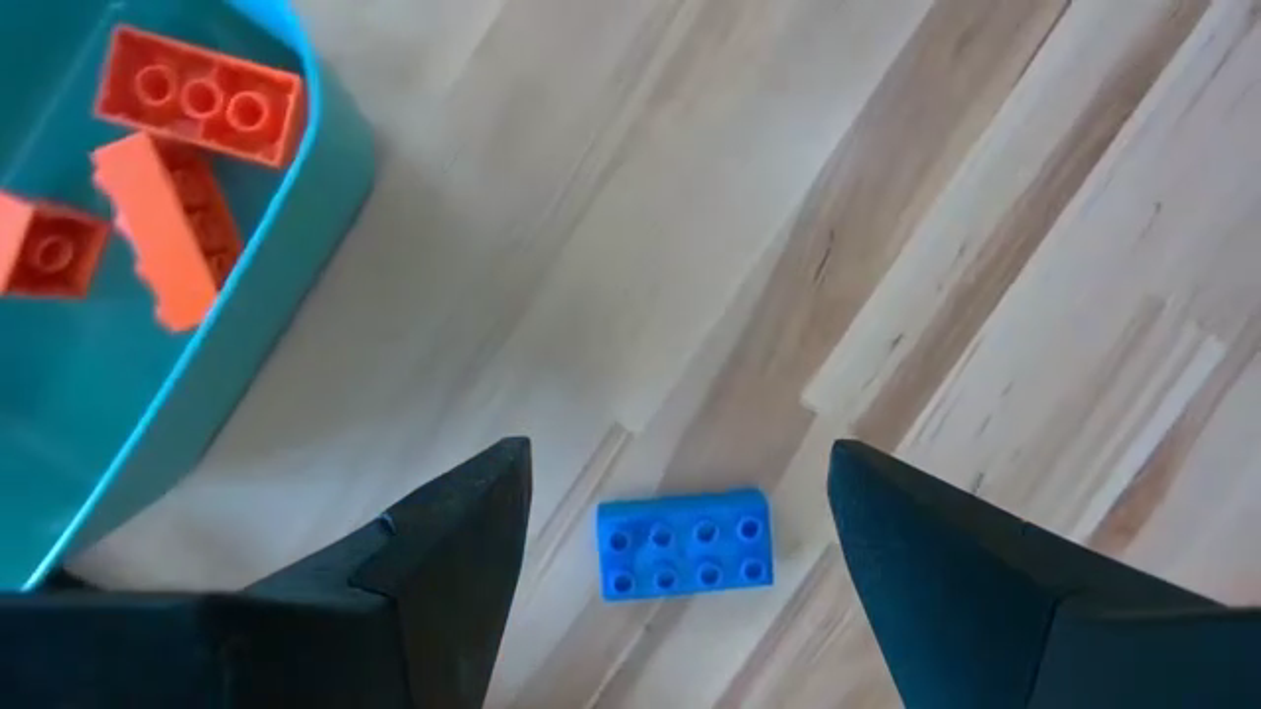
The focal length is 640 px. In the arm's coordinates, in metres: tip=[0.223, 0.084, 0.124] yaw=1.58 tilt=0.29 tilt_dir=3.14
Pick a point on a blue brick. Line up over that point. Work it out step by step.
Blue brick: pixel (684, 544)
Where the gripper would land: (660, 387)
Error right in the picture ≈ 0.008 m
Error up in the picture ≈ -0.058 m
Picture right, in the arm's axes = (cos(yaw), sin(yaw)) = (cos(1.58), sin(1.58)) = (-0.009, 1.000)
Picture up, in the arm's axes = (-sin(yaw), cos(yaw)) = (-1.000, -0.009)
Move = error right × picture right + error up × picture up = 0.008 × (-0.009, 1.000) + (-0.058) × (-1.000, -0.009) = (0.058, 0.009) m
Target = tip + move = (0.223, 0.084) + (0.058, 0.009) = (0.281, 0.093) m
Distance to move = √(0.058² + 0.009²) = 0.059 m
Already lined up (within 0.02 m)? 0.059 ≥ 0.02, so no
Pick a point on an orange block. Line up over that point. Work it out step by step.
Orange block: pixel (207, 99)
Where the gripper would land: (660, 387)
Error right in the picture ≈ -0.163 m
Error up in the picture ≈ 0.107 m
Picture right, in the arm's axes = (cos(yaw), sin(yaw)) = (cos(1.58), sin(1.58)) = (-0.009, 1.000)
Picture up, in the arm's axes = (-sin(yaw), cos(yaw)) = (-1.000, -0.009)
Move = error right × picture right + error up × picture up = -0.163 × (-0.009, 1.000) + 0.107 × (-1.000, -0.009) = (-0.106, -0.164) m
Target = tip + move = (0.223, 0.084) + (-0.106, -0.164) = (0.117, -0.080) m
Distance to move = √((-0.106)² + (-0.164)²) = 0.195 m
Already lined up (within 0.02 m)? 0.195 ≥ 0.02, so no
